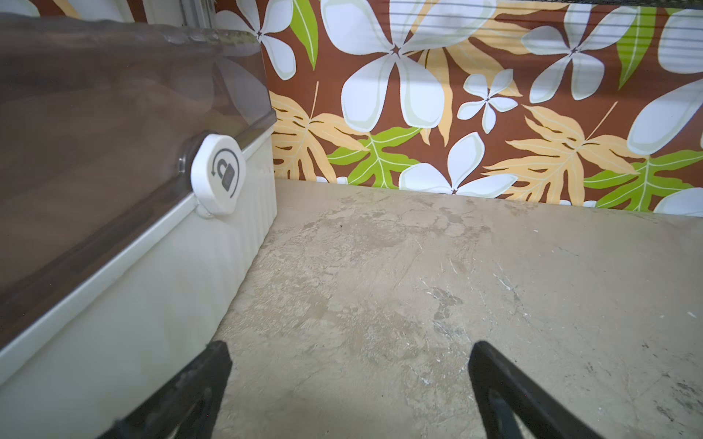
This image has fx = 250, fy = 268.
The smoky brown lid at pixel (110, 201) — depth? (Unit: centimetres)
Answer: 11.7 centimetres.
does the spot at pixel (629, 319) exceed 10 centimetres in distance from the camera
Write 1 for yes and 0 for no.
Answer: 1
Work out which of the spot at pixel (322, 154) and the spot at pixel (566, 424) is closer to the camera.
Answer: The spot at pixel (566, 424).
